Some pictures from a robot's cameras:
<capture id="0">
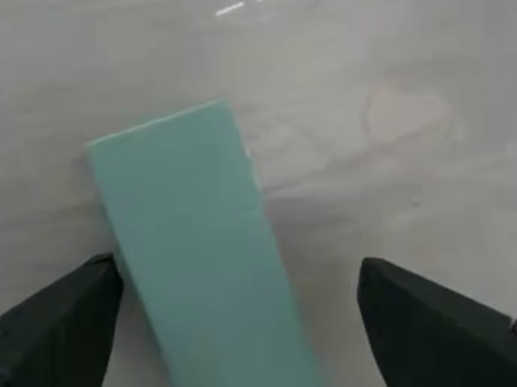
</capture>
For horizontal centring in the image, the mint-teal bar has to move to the right.
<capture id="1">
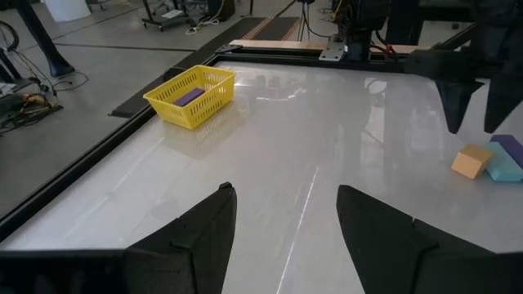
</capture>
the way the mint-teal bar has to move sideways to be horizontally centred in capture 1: left.
